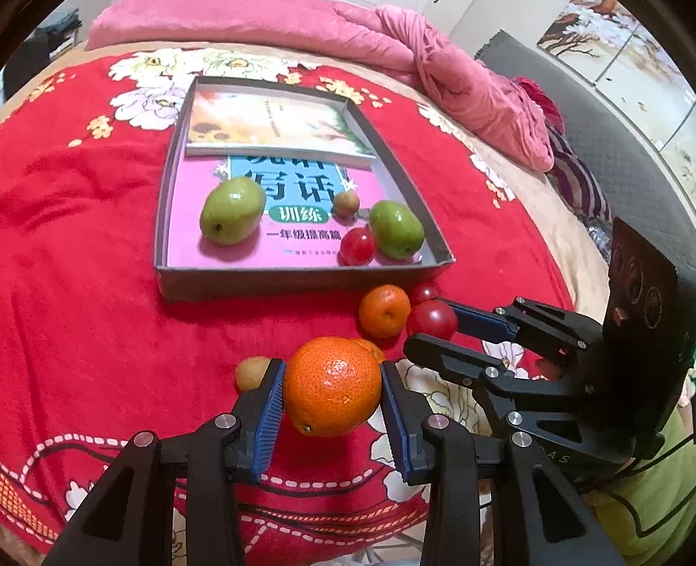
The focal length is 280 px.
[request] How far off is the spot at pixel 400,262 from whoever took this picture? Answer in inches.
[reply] Approximately 9.5 inches.
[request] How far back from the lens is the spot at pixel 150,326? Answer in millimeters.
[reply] Close to 136 millimeters.
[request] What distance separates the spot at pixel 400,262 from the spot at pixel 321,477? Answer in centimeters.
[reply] It's about 17.7 centimeters.
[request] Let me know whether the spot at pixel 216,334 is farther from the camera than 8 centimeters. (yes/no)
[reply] Yes.
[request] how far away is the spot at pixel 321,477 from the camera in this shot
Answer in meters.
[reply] I'd estimate 0.141 meters.
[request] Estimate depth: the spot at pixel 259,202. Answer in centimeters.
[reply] Estimated at 17.4 centimeters.
